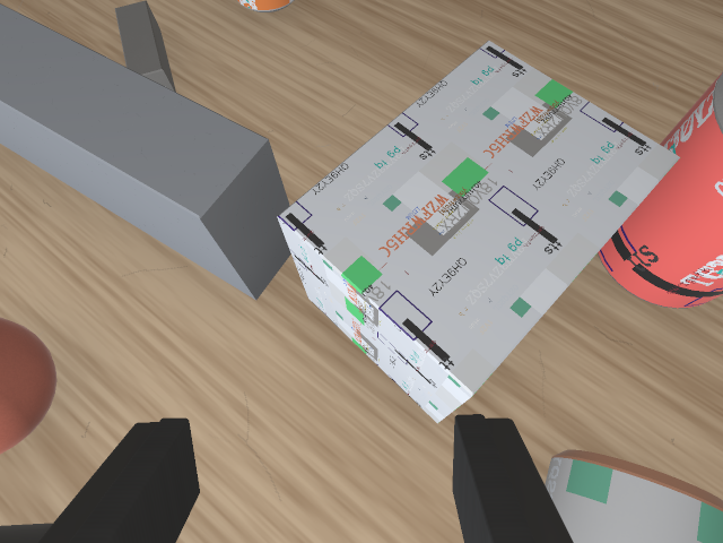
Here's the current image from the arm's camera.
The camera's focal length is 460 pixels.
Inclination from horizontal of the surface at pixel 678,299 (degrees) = 90
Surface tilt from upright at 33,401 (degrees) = 1
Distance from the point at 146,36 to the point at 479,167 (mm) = 261
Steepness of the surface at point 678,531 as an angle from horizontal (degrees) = 4
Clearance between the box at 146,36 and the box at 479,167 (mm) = 176
